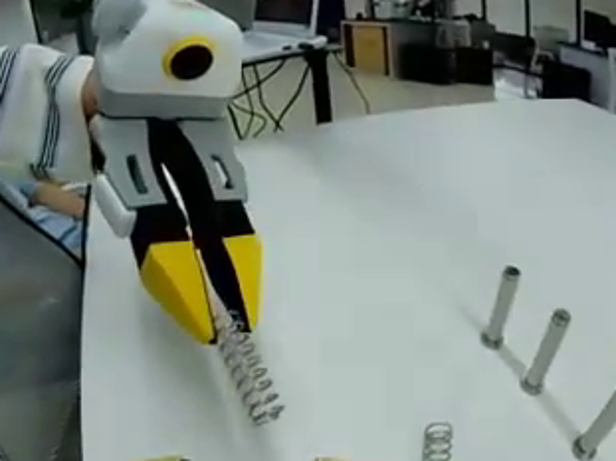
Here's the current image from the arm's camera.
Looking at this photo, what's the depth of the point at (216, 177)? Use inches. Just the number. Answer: 8.7
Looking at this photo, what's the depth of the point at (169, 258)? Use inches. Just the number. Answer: 6.9
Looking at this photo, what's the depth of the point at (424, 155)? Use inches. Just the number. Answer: 22.2
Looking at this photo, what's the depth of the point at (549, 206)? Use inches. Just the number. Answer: 16.8
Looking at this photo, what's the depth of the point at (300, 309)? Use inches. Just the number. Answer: 11.9
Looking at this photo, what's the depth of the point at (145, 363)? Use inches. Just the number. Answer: 10.2
